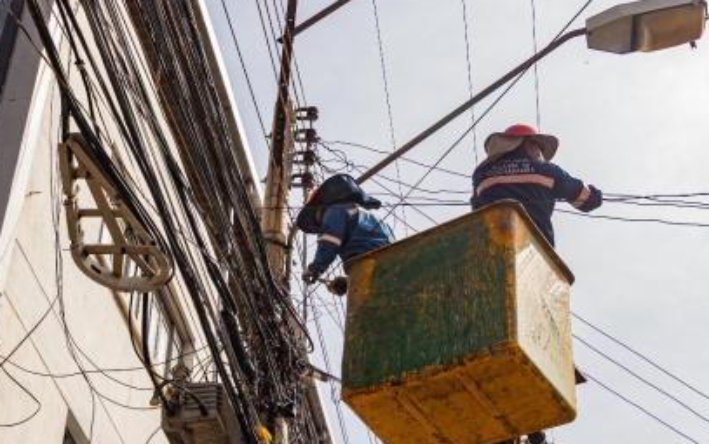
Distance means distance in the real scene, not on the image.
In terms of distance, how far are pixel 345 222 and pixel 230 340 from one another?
1190mm

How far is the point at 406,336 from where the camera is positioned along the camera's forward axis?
4.81 m

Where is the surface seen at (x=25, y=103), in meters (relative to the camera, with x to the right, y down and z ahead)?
(-1.78, -0.64, 7.03)

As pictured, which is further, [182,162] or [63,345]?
[182,162]

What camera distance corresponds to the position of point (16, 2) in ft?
24.7

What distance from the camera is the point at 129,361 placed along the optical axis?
868 centimetres

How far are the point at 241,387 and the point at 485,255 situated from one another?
1.74 m

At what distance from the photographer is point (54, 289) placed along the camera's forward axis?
7254 millimetres

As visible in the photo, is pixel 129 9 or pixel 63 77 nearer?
pixel 63 77

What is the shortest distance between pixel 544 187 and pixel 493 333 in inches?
116

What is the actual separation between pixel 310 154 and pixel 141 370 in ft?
6.87

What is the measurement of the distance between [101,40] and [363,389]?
1658mm

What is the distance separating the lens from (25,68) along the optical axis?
7.19 m

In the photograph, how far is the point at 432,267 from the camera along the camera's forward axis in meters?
4.95

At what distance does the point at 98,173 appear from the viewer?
5306 millimetres

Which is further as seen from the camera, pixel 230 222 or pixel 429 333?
pixel 230 222

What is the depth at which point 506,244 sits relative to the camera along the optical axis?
15.7 ft

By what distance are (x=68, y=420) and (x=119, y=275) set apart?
2.13 m

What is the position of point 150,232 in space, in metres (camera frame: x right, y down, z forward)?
(-0.87, 0.04, 5.50)

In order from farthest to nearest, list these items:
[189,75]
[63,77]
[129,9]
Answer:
[129,9] > [189,75] > [63,77]

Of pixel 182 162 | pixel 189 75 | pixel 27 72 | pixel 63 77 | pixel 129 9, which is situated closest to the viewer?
pixel 63 77

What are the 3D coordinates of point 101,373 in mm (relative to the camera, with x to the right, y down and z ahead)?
(-1559, 936, 8003)

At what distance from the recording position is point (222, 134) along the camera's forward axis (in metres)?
6.11
